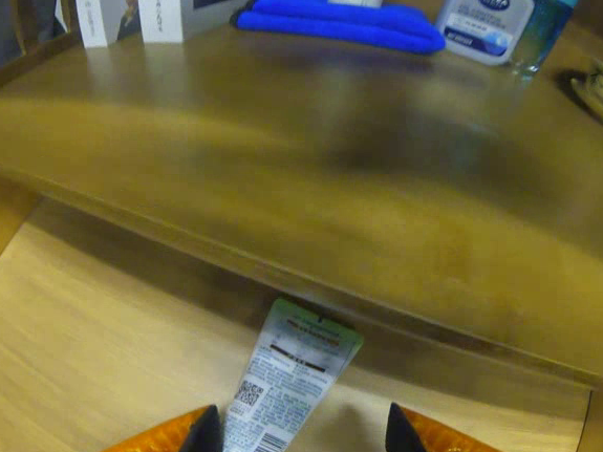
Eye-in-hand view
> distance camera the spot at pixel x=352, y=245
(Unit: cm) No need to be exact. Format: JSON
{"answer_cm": 9}
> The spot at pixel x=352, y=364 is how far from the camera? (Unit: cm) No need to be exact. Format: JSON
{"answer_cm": 18}
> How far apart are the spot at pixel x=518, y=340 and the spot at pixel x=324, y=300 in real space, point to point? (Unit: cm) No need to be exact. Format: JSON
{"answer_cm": 6}
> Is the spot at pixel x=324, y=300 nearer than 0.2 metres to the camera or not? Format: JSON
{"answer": true}
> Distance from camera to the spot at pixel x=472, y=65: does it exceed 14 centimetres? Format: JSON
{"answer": true}
